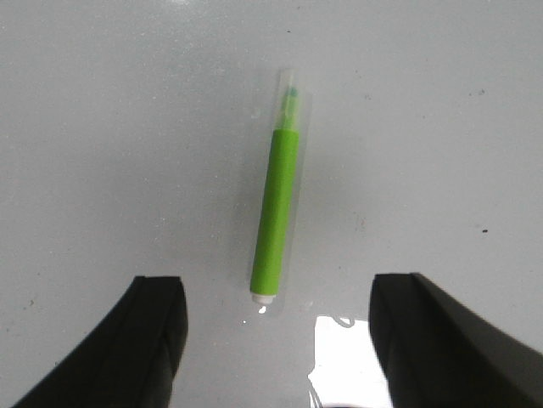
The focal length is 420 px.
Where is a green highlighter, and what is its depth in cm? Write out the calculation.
Position in the image: (283, 152)
Endpoints: (262, 303), (294, 80)
Apparent span = √((294 - 262)² + (303 - 80)²) = 225 px
Real span ≈ 13.2 cm
Distance from the camera = focal length · real span / apparent span = 420 · 13.2 / 225 = 24.6 cm
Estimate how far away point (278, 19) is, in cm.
25.3
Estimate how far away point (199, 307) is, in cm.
24.4
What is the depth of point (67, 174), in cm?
25.1
